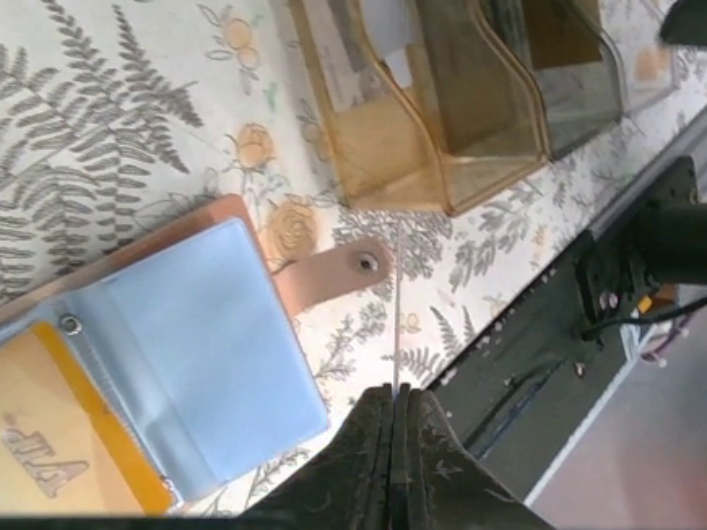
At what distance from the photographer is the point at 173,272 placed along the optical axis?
0.249 metres

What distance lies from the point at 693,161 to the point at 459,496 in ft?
1.920

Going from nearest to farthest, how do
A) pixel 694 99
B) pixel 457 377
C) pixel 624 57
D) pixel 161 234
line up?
pixel 161 234 < pixel 457 377 < pixel 624 57 < pixel 694 99

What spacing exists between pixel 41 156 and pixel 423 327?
20.4 cm

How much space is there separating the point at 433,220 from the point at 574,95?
107 millimetres

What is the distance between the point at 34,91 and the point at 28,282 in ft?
0.203

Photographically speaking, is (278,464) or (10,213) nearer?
(10,213)

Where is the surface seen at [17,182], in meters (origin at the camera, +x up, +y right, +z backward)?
(0.026, -0.108, -0.235)

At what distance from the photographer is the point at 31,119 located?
0.782 feet

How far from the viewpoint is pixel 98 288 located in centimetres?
24.0

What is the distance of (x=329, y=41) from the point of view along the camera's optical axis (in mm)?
317

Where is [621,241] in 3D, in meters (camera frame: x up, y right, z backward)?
(0.017, 0.198, -0.502)

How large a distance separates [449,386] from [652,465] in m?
0.302

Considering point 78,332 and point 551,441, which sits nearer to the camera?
point 78,332

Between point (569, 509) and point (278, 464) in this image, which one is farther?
point (569, 509)

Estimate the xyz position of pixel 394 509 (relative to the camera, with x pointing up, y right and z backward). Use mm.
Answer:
(-29, 5, -80)

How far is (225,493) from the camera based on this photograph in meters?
0.290

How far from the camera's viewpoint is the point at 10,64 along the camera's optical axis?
0.767ft

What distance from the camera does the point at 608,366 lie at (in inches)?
20.09

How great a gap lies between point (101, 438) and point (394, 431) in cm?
16.5

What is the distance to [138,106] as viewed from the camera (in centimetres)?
26.2

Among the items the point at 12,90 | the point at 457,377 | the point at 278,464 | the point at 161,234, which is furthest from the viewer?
the point at 457,377

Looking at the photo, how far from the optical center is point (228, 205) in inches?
10.87
